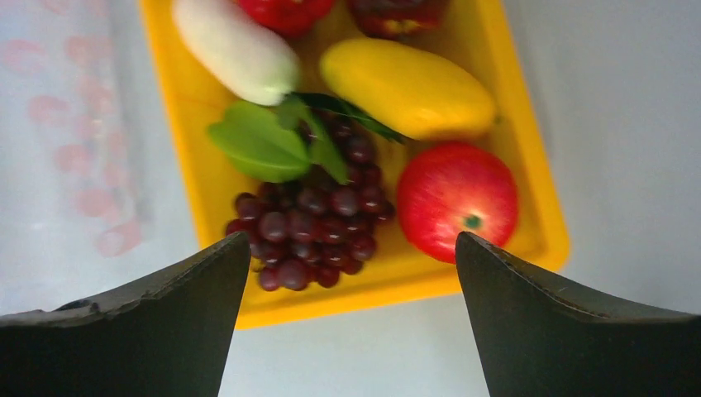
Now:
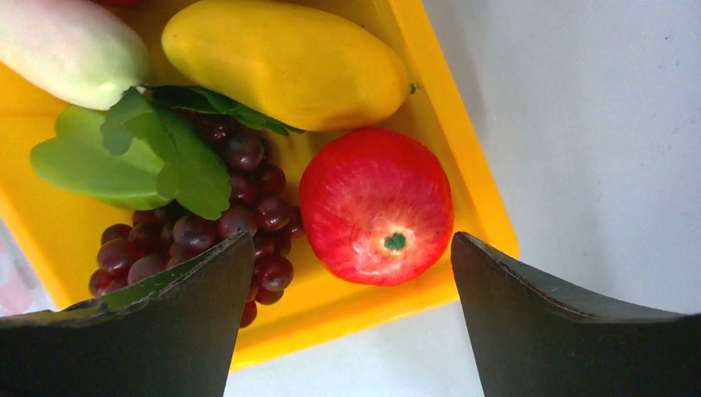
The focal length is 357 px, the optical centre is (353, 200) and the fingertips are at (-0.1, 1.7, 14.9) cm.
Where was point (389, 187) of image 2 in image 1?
[474, 180]
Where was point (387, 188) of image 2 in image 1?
[472, 181]
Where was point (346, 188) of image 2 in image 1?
[441, 176]
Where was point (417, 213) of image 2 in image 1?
[492, 204]
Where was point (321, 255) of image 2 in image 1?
[412, 227]
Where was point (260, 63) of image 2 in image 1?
[388, 85]
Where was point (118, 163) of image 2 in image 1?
[267, 142]
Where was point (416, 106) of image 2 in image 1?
[497, 133]
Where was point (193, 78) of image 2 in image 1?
[334, 90]
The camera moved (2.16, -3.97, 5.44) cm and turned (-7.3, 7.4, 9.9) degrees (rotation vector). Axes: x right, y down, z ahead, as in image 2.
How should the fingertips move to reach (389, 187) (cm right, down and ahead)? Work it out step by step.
Same point in image 1: (474, 180)
Lens distortion: small
With the camera's turn undone = (474, 180) rotated by (7.3, -7.4, -9.9) degrees = (417, 119)
Shift in y = 119 - 187 = -68 px
Pixels from centre = 119 - 200 = -81 px
Depth = (focal length * move down - pixels from centre * move ahead) / shift = (357 * (-3.97) - (-81) * 5.44) / (-68) = (-1417.29 - (-440.64)) / (-68) = -976.65 / (-68) = 14.4 cm
Right of the camera = (x - centre x) * depth / focal length = (389 - 353) * 14.4 / 357 = 1.5 cm
Down from the camera = (y - centre y) * depth / focal length = (187 - 200) * 14.4 / 357 = -0.5 cm
From the fingertips = (right, down, depth) - fingertips = (1.5, -0.5, 14.4) - (-0.1, 1.7, 14.9) = (1.6, -2.2, -0.5) cm
Would closing now pinch that exact spot? no
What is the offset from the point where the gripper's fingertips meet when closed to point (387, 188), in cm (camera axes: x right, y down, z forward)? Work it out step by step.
Same point in image 1: (472, 181)
Lens distortion: small
With the camera's turn undone = (472, 181) rotated by (7.3, -7.4, -9.9) degrees = (416, 120)
Shift in y = 120 - 188 = -68 px
Pixels from centre = 120 - 200 = -80 px
Depth = (focal length * move down - pixels from centre * move ahead) / shift = (357 * (-3.97) - (-80) * 5.44) / (-68) = (-1417.29 - (-435.2)) / (-68) = -982.09 / (-68) = 14.4 cm
Right of the camera = (x - centre x) * depth / focal length = (387 - 353) * 14.4 / 357 = 1.4 cm
Down from the camera = (y - centre y) * depth / focal length = (188 - 200) * 14.4 / 357 = -0.5 cm
From the fingertips = (right, down, depth) - fingertips = (1.4, -0.5, 14.4) - (-0.1, 1.7, 14.9) = (1.5, -2.2, -0.5) cm
Would closing now pinch that exact spot? maybe
